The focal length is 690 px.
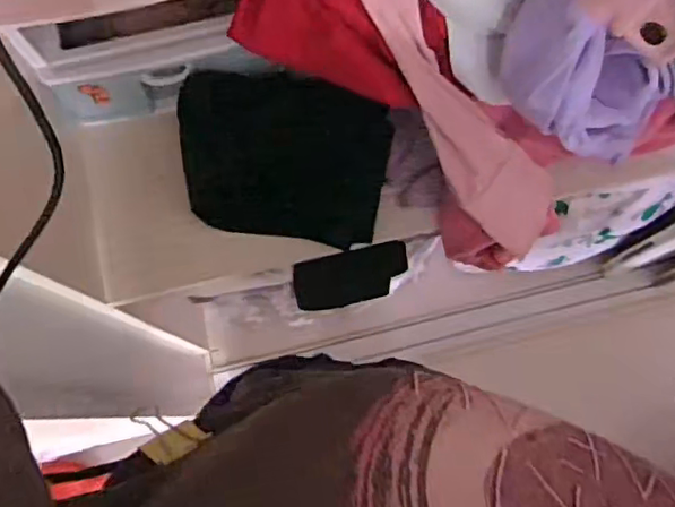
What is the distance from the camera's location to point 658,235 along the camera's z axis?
110.0cm

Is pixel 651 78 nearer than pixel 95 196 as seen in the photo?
Yes

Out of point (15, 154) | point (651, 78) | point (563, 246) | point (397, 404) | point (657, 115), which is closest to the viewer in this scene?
point (397, 404)

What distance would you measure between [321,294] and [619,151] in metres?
0.46

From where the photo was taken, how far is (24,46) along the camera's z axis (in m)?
0.66

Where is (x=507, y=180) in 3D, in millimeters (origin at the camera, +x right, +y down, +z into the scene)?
(171, -73, 698)

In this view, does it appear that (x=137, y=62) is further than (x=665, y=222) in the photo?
No

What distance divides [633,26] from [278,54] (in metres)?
0.31

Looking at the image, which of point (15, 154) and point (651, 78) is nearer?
point (651, 78)

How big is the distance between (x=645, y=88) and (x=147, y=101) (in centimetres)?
52.1

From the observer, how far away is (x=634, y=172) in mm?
862

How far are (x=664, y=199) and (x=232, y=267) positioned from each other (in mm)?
595

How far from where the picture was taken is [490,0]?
1.917ft

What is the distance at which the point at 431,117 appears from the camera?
0.66 meters

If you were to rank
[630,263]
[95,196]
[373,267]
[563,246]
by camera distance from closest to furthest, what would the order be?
[95,196]
[373,267]
[563,246]
[630,263]

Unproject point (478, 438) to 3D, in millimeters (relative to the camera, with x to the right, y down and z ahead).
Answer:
(57, 74, 277)

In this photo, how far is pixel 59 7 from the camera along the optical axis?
1.918ft

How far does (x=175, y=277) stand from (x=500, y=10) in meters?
0.47

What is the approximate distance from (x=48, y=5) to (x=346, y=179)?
0.33 metres

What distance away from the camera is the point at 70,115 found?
2.446ft

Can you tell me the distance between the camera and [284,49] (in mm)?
619

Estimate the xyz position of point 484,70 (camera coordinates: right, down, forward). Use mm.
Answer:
(132, -164, 624)

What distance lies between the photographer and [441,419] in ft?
0.90
